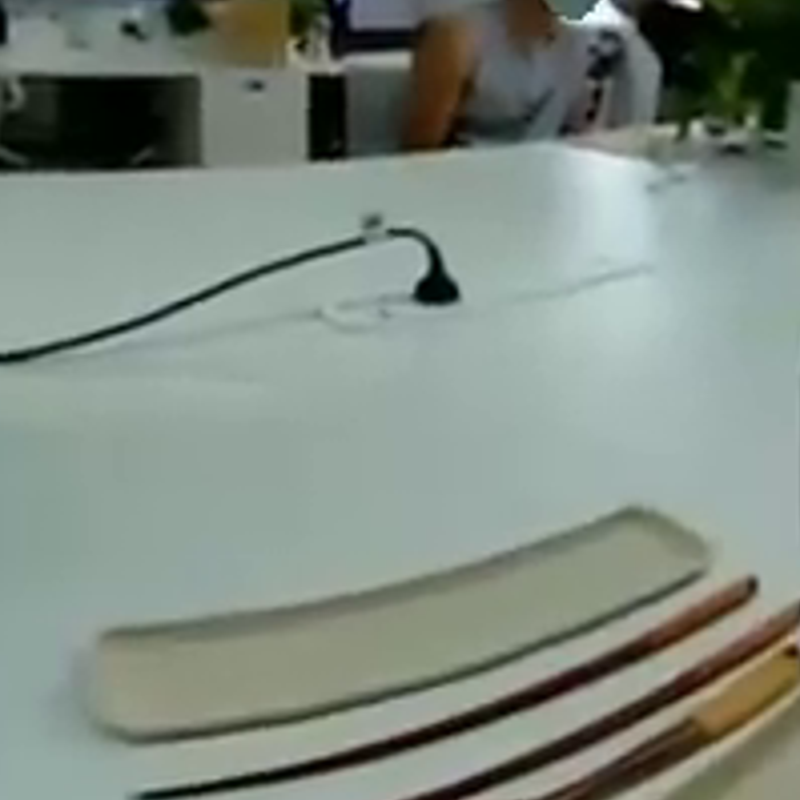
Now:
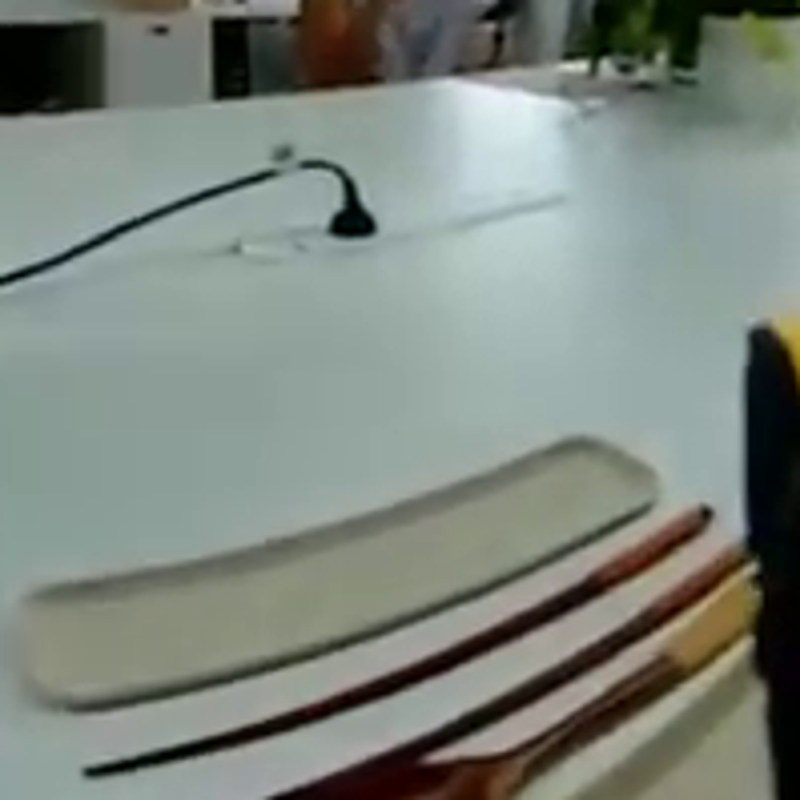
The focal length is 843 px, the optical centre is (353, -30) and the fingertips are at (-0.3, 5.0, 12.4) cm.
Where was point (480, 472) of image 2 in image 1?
[537, 539]
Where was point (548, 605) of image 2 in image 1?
[588, 667]
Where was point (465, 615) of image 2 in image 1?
[508, 674]
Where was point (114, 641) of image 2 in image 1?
[173, 681]
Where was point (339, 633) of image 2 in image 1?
[387, 685]
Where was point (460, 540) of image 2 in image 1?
[509, 603]
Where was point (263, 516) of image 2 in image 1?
[325, 573]
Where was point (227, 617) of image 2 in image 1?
[281, 664]
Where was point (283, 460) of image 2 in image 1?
[348, 520]
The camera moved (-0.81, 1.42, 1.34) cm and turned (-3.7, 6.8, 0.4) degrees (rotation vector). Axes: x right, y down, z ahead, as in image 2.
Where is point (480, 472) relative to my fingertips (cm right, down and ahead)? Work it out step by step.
In image 1: (537, 539)
Lens distortion: too large to triangulate
Depth ≈ 29.8 cm
Right of the camera ≈ 5.2 cm
Down from the camera ≈ 20.6 cm
From the fingertips = (right, down, depth) - fingertips = (5.2, 20.6, 29.8) - (-0.3, 5.0, 12.4) = (5.5, 15.6, 17.4) cm
Between the fingers? no
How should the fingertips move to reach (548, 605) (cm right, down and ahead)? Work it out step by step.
In image 1: (588, 667)
Lens distortion: too large to triangulate
Depth ≈ 21.6 cm
Right of the camera ≈ 6.5 cm
Down from the camera ≈ 21.2 cm
From the fingertips = (right, down, depth) - fingertips = (6.5, 21.2, 21.6) - (-0.3, 5.0, 12.4) = (6.8, 16.2, 9.2) cm
Between the fingers? no
